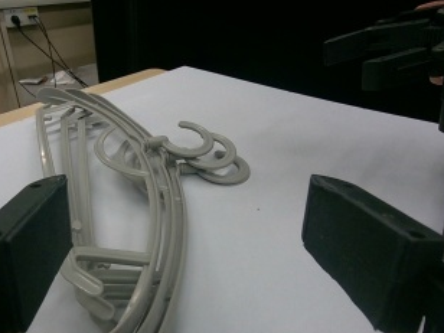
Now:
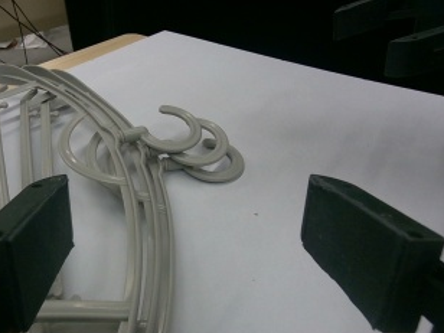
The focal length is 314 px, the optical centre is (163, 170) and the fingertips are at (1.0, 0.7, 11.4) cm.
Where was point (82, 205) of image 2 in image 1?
[111, 196]
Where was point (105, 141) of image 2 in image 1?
[133, 147]
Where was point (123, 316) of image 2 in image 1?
[145, 262]
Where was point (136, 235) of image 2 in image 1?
[156, 215]
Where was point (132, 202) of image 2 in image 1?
[155, 191]
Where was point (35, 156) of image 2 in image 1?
[73, 160]
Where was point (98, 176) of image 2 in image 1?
[128, 170]
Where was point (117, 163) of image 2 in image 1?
[143, 162]
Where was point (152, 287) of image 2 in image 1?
[168, 253]
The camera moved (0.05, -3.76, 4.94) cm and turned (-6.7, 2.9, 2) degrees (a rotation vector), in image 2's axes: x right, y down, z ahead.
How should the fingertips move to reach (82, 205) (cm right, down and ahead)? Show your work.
In image 1: (111, 196)
Lens distortion: small
Without the rotation = (111, 196) rotated by (6.7, -2.9, -2) degrees = (95, 161)
Parallax in y = 161 - 205 = -44 px
Pixels from centre = 161 - 170 = -9 px
Depth = (focal length * move down - pixels from centre * move ahead) / parallax = (314 * (-3.76) - (-9) * 4.94) / (-44) = (-1180.64 - (-44.46)) / (-44) = -1136.18 / (-44) = 25.8 cm
Right of the camera = (x - centre x) * depth / focal length = (82 - 163) * 25.8 / 314 = -6.7 cm
Down from the camera = (y - centre y) * depth / focal length = (205 - 170) * 25.8 / 314 = 2.9 cm
From the fingertips = (right, down, depth) - fingertips = (-6.7, 2.9, 25.8) - (1.0, 0.7, 11.4) = (-7.7, 2.2, 14.4) cm
Between the fingers? no
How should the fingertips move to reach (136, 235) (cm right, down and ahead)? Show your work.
In image 1: (156, 215)
Lens distortion: small
Without the rotation = (156, 215) rotated by (6.7, -2.9, -2) degrees = (141, 179)
Parallax in y = 179 - 235 = -56 px
Pixels from centre = 179 - 170 = 9 px
Depth = (focal length * move down - pixels from centre * move ahead) / parallax = (314 * (-3.76) - 9 * 4.94) / (-56) = (-1180.64 - 44.46) / (-56) = -1225.1 / (-56) = 21.9 cm
Right of the camera = (x - centre x) * depth / focal length = (136 - 163) * 21.9 / 314 = -1.9 cm
Down from the camera = (y - centre y) * depth / focal length = (235 - 170) * 21.9 / 314 = 4.5 cm
From the fingertips = (right, down, depth) - fingertips = (-1.9, 4.5, 21.9) - (1.0, 0.7, 11.4) = (-2.9, 3.8, 10.5) cm
Between the fingers? no
